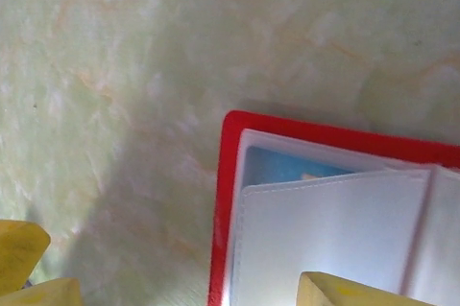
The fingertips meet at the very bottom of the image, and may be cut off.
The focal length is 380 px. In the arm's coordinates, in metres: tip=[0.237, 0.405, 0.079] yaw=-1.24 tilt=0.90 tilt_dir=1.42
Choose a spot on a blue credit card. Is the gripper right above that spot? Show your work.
Blue credit card: pixel (266, 166)
Spot straight below the gripper: (305, 243)
Gap right in the image ~ -0.015 m
Gap up in the image ~ 0.026 m
Image right, in the arm's axes = (cos(yaw), sin(yaw)) = (cos(-1.24), sin(-1.24)) = (0.325, -0.946)
Image up, in the arm's axes = (-sin(yaw), cos(yaw)) = (0.946, 0.325)
Move = gap right * image right + gap up * image up = -0.015 * (0.325, -0.946) + 0.026 * (0.946, 0.325) = (0.020, 0.023) m
Target = tip + move = (0.237, 0.405) + (0.020, 0.023) = (0.257, 0.428) m
Distance to move = sqrt(0.020**2 + 0.023**2) = 0.030 m
Lined up (within 0.02 m)? 0.030 >= 0.02, so no
